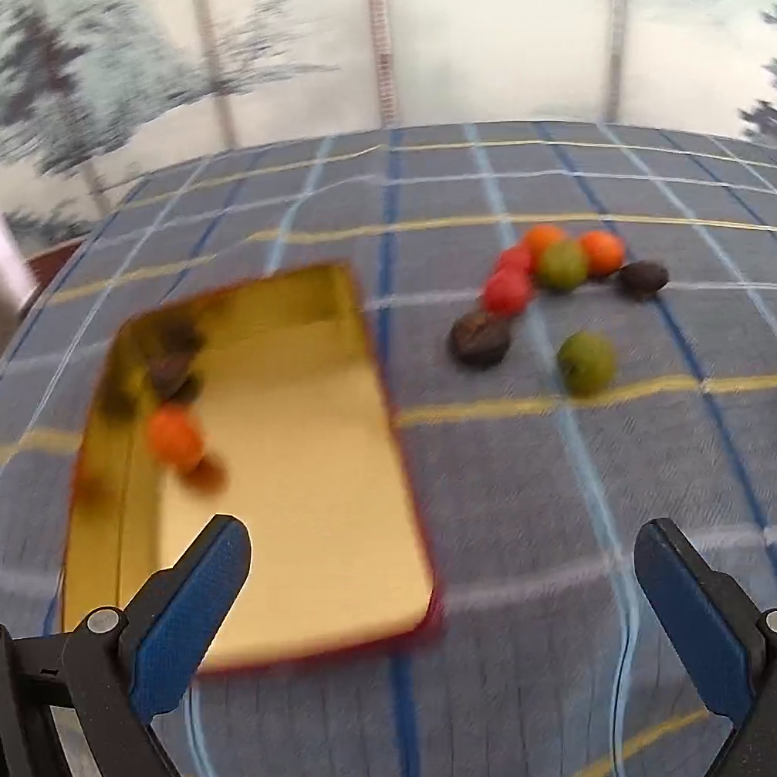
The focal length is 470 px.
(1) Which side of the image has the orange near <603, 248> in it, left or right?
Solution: right
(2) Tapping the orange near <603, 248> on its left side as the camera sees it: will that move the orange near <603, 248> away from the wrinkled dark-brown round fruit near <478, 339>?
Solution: yes
